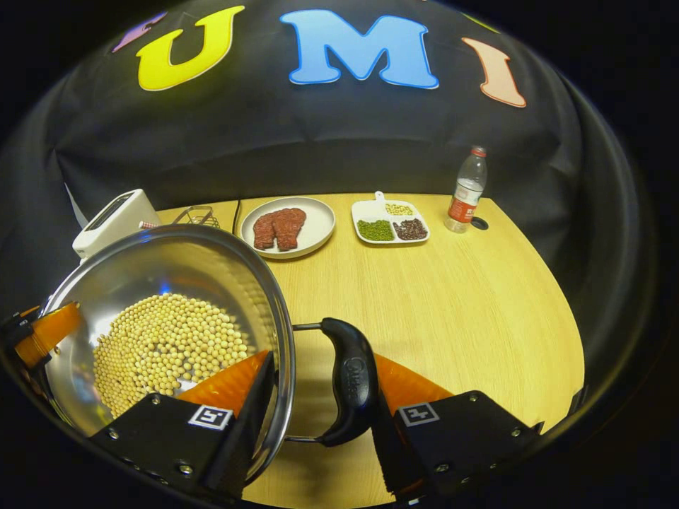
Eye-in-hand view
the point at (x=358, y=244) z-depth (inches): 18.0
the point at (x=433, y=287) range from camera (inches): 14.6
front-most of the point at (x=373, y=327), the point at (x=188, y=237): point at (x=188, y=237)
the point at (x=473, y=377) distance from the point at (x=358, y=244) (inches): 13.7
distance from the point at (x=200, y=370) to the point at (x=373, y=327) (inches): 9.7
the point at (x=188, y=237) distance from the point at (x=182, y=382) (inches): 5.5
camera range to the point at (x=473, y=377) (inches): 9.5
